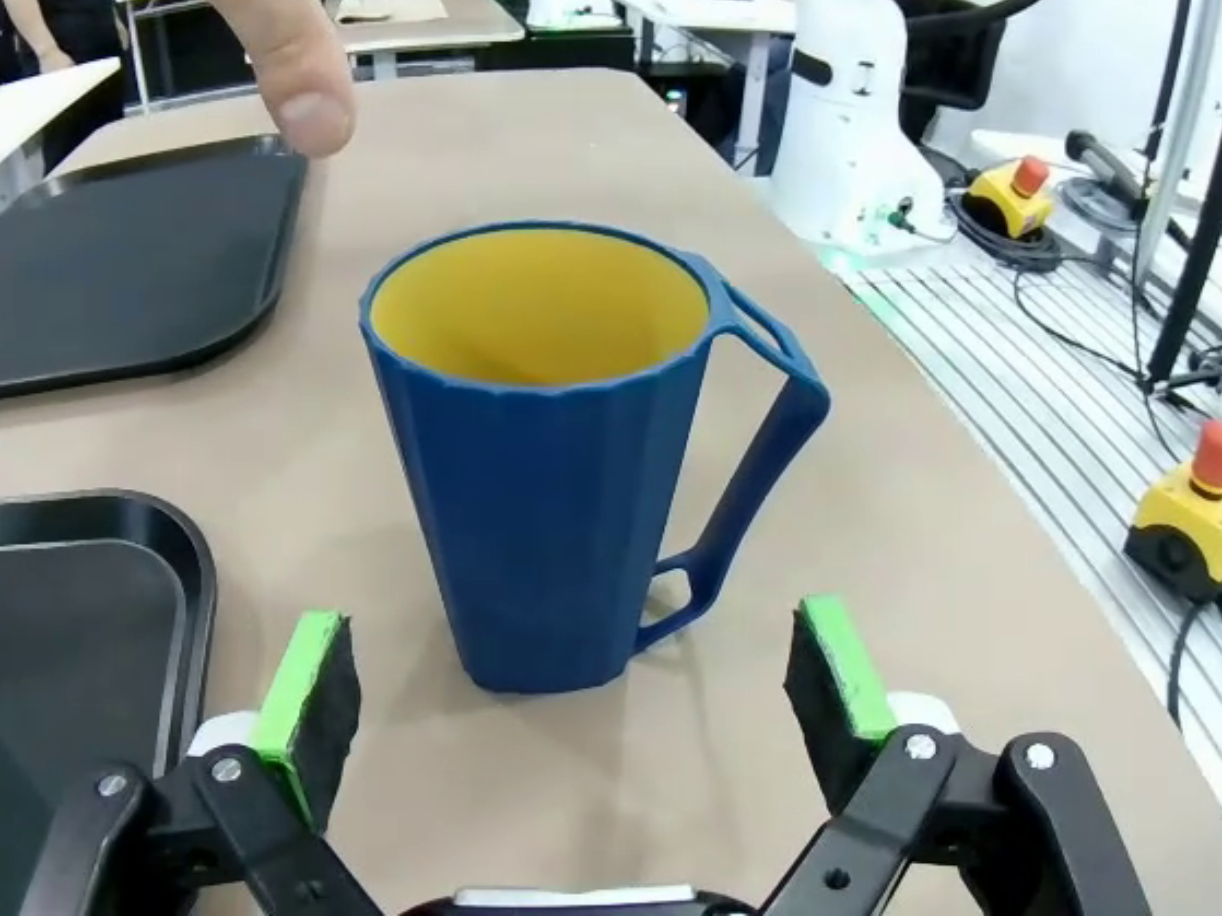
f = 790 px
In the photo, the black tray at (127, 269) appears, relative to the blue mug, more to the left.
Compared with the black tray at (127, 269), the blue mug is, in distance from the camera, closer.
